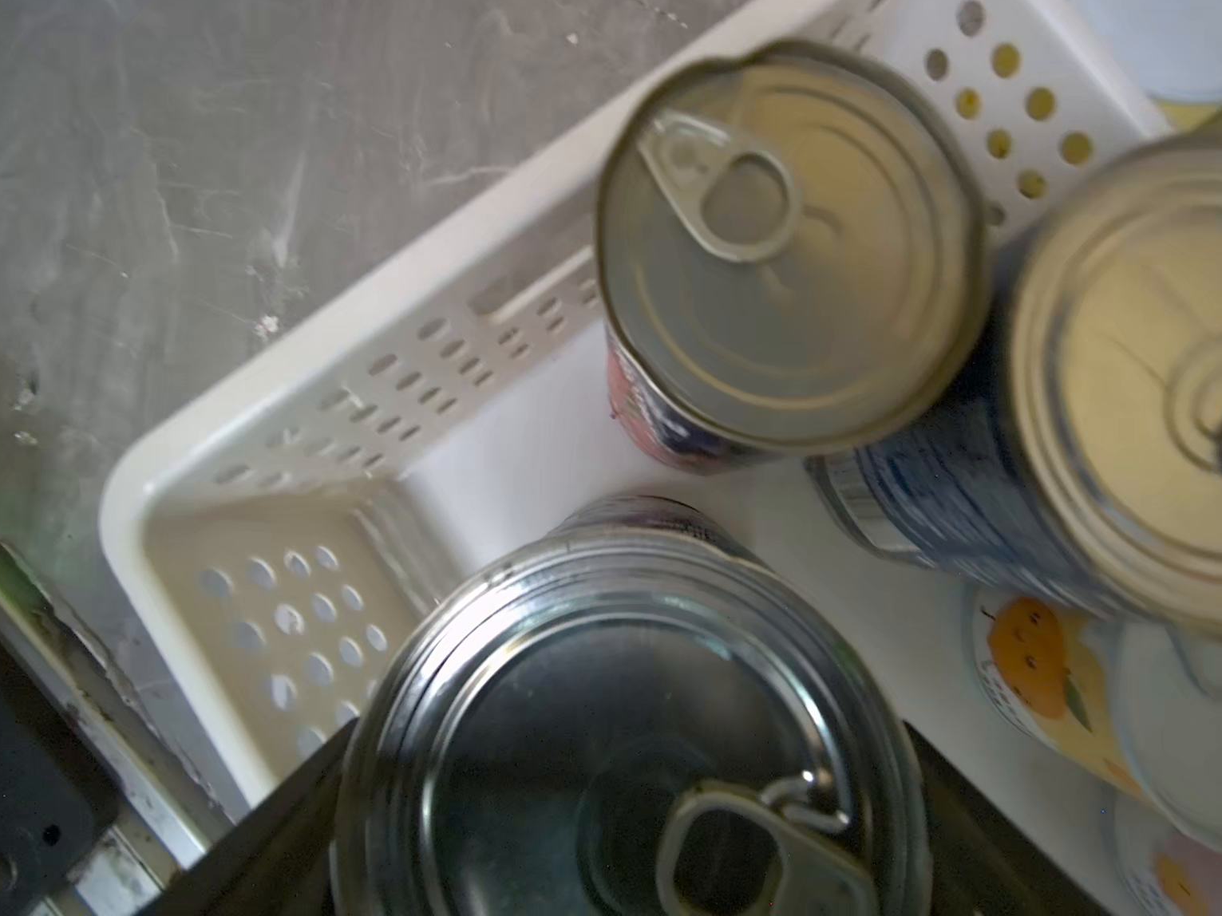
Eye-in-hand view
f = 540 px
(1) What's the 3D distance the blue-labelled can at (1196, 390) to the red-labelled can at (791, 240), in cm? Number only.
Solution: 7.7
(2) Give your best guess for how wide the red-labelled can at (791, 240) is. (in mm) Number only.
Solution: 71
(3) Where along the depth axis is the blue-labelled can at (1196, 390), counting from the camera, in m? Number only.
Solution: 0.098
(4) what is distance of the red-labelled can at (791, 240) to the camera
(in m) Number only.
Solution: 0.101
